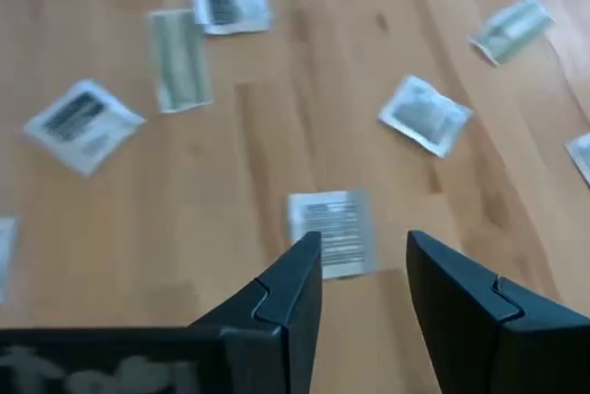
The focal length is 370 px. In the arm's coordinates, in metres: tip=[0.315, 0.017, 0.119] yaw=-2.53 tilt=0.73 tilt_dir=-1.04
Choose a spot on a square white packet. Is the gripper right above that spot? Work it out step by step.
Square white packet: at (85, 124)
Spot straight below the gripper: (340, 292)
Offset right in the image ~ -0.173 m
Offset up in the image ~ 0.105 m
Image right, in the arm's axes = (cos(yaw), sin(yaw)) = (cos(-2.53), sin(-2.53)) = (-0.819, -0.574)
Image up, in the arm's axes = (-sin(yaw), cos(yaw)) = (0.574, -0.819)
Move = offset right * image right + offset up * image up = -0.173 * (-0.819, -0.574) + 0.105 * (0.574, -0.819) = (0.202, 0.013) m
Goal = tip + move = (0.315, 0.017) + (0.202, 0.013) = (0.517, 0.030) m
Length of the move = sqrt(0.202**2 + 0.013**2) = 0.202 m
Lined up (within 0.02 m)? 0.202 >= 0.02, so no
